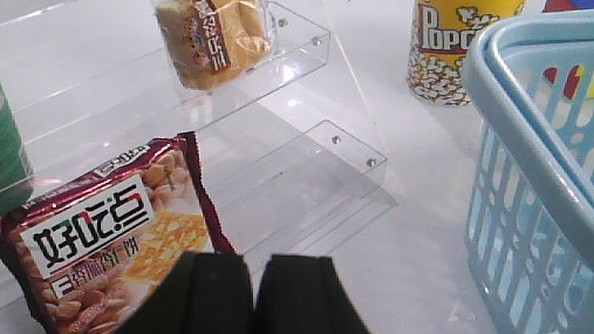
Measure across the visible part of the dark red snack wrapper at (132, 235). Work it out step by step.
True span ~ 13.6 cm
Edge pixels: (25, 296), (207, 194)
Span in pixels = sqrt((207 - 25)**2 + (296 - 194)**2) = 209 px
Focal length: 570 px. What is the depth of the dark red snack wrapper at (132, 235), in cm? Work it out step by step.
Distance from the camera = focal length * true span / span in pixels = 570 * 13.6 / 209 = 37.1 cm
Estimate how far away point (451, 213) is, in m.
0.509
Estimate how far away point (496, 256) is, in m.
0.418
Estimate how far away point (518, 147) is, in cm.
30.3
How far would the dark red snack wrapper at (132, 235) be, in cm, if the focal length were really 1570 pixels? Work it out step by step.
Distance from the camera = focal length * true span / span in pixels = 1570 * 13.6 / 209 = 102.2 cm
